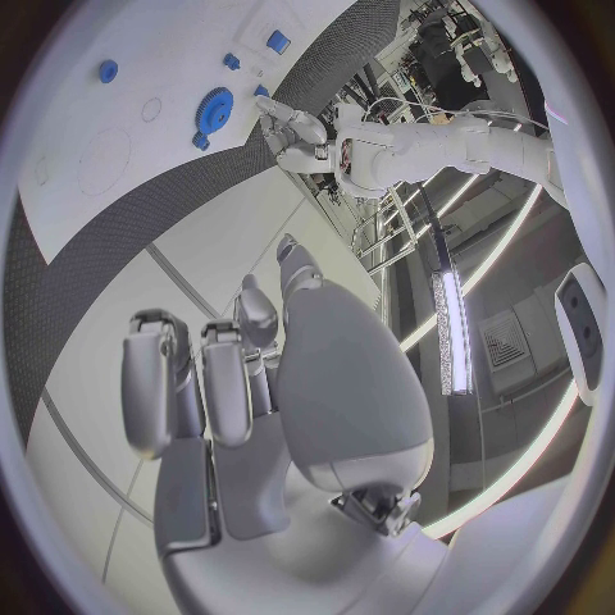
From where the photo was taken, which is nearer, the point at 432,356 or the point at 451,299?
the point at 451,299

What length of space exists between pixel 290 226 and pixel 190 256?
2.316 ft

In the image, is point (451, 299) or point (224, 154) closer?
point (224, 154)

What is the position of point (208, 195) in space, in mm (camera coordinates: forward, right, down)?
(351, -225, -216)

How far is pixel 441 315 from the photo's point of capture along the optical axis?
50.0cm

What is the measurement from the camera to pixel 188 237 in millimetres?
801

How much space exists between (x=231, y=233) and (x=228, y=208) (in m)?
0.140

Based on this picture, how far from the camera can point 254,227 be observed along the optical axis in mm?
1057

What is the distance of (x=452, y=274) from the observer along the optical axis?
0.500 metres

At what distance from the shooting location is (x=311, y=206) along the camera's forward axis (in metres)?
1.218

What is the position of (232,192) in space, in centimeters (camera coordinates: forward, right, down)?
(96.4, -43.7, -58.1)

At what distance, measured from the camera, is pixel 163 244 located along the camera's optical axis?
0.716 meters

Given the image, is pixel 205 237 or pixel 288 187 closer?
pixel 205 237

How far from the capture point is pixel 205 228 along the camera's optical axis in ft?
2.829

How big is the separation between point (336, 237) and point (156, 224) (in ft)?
4.013

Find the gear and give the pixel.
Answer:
(214, 105)

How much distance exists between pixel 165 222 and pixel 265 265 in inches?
32.42

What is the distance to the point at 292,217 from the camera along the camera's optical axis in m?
1.214
